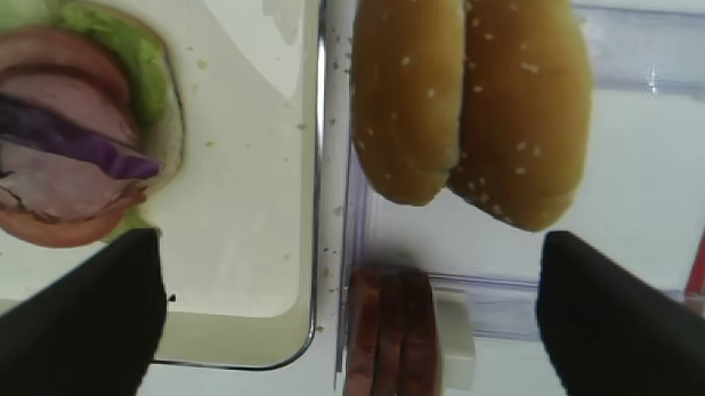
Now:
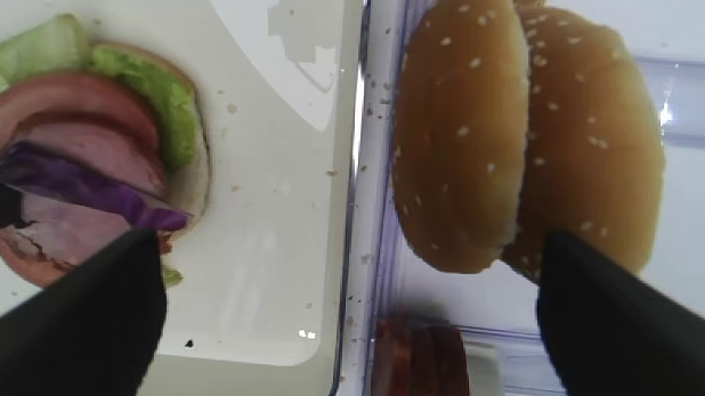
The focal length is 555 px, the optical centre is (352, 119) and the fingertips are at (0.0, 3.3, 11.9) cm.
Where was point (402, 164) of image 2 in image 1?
[356, 101]
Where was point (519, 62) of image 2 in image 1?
out of view
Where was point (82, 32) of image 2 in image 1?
out of view
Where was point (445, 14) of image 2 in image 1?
out of view
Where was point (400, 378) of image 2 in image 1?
[370, 315]
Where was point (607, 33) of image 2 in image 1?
out of view
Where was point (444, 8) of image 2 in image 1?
out of view
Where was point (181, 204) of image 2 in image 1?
[157, 158]
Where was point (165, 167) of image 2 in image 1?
[138, 120]
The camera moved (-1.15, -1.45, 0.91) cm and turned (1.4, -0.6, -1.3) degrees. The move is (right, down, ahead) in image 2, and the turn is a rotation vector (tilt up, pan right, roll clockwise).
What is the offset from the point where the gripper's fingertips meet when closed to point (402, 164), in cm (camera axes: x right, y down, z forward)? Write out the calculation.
In image 1: (356, 101)
Lens distortion: small
With the camera's turn undone = (356, 101) rotated by (-1.4, 0.6, 1.3) degrees = (362, 115)
Shift in y = 115 - 164 = -49 px
Pixels from centre = 115 - 119 = -4 px
Depth = (focal length * move down - pixels from centre * move ahead) / shift = (555 * (-1.45) - (-4) * 0.91) / (-49) = (-804.75 - (-3.64)) / (-49) = -801.11 / (-49) = 16.3 cm
Right of the camera = (x - centre x) * depth / focal length = (402 - 352) * 16.3 / 555 = 1.5 cm
Down from the camera = (y - centre y) * depth / focal length = (164 - 119) * 16.3 / 555 = 1.3 cm
From the fingertips = (right, down, depth) - fingertips = (1.5, 1.3, 16.3) - (0.0, 3.3, 11.9) = (1.5, -2.0, 4.4) cm
Would closing now pinch that exact spot? no
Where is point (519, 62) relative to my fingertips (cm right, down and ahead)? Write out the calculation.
In image 1: out of view, so can't triangulate
Depth ~ 13.6 cm
Right of the camera = (x - centre x) * depth / focal length = (519 - 352) * 13.6 / 555 = 4.1 cm
Down from the camera = (y - centre y) * depth / focal length = (62 - 119) * 13.6 / 555 = -1.4 cm
From the fingertips = (right, down, depth) - fingertips = (4.1, -1.4, 13.6) - (0.0, 3.3, 11.9) = (4.1, -4.7, 1.7) cm
Would closing now pinch that exact spot? no
